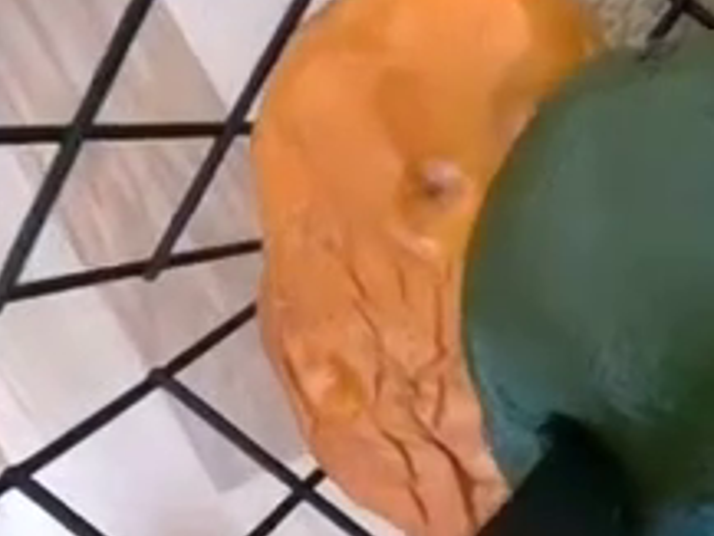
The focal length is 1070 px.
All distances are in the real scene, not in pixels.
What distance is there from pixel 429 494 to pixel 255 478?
0.091m

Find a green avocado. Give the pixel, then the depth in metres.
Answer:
(692,314), 0.087 metres

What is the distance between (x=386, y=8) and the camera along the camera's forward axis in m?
0.125

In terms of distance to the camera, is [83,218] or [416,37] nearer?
[416,37]

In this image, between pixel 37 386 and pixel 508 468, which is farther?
pixel 37 386

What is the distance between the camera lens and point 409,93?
122 millimetres

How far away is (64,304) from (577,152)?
0.484ft

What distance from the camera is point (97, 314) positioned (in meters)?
0.221

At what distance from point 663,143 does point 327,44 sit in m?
0.048

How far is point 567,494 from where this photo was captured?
8.4 cm

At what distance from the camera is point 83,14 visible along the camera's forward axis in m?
0.203

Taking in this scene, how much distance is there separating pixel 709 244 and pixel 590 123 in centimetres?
1.7

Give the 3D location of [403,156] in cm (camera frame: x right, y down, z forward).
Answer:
(0.6, -1.2, 12.1)

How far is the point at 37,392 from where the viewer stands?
232mm

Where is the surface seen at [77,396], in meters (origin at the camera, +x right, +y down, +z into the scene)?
(-0.053, 0.026, 0.228)

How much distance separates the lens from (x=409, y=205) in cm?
12.1

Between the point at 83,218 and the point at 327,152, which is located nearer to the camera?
the point at 327,152

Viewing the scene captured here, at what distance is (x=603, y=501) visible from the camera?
0.275ft
